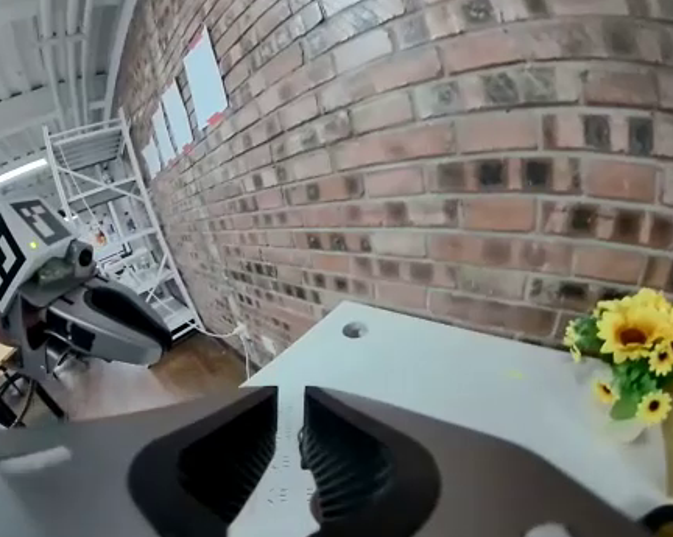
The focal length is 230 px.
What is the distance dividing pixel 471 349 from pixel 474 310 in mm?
74

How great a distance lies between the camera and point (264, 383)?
15.40 inches

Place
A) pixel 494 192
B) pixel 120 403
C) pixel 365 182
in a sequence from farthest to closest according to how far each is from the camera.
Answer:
pixel 120 403 > pixel 365 182 > pixel 494 192

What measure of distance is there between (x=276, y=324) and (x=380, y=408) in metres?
0.907

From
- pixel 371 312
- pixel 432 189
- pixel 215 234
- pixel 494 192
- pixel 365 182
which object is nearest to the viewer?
pixel 494 192

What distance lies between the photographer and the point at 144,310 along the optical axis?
0.181 m

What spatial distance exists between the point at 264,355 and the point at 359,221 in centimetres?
100.0

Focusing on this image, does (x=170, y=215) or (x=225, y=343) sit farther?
(x=225, y=343)

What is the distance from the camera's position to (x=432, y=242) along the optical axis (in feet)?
1.399

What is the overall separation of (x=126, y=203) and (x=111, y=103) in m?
1.050

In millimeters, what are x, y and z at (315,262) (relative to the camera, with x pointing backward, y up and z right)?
(-635, 17, -56)

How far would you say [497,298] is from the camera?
39.0 centimetres

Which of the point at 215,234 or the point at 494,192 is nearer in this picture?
the point at 494,192

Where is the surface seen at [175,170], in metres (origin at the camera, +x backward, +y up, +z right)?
(-0.947, 0.502, -0.786)

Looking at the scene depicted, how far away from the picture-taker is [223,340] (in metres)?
1.574

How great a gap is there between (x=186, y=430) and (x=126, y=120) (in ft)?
7.150

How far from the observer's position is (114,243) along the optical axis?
126.5 centimetres

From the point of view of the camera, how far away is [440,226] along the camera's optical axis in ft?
1.332

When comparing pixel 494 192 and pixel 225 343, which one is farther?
pixel 225 343

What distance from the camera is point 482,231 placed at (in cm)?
36.6

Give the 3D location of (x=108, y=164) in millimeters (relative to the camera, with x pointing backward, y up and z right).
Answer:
(-1589, 1105, -2270)

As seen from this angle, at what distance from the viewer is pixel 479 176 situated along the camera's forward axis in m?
0.334

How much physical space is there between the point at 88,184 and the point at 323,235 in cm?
248.1
